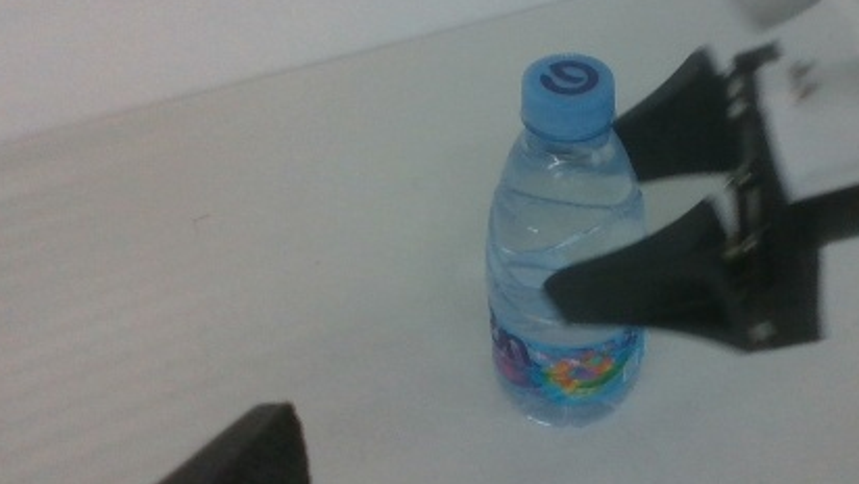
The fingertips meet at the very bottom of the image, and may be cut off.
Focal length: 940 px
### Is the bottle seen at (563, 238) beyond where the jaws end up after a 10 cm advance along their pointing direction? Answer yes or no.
yes

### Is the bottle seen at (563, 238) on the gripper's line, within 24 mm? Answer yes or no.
no

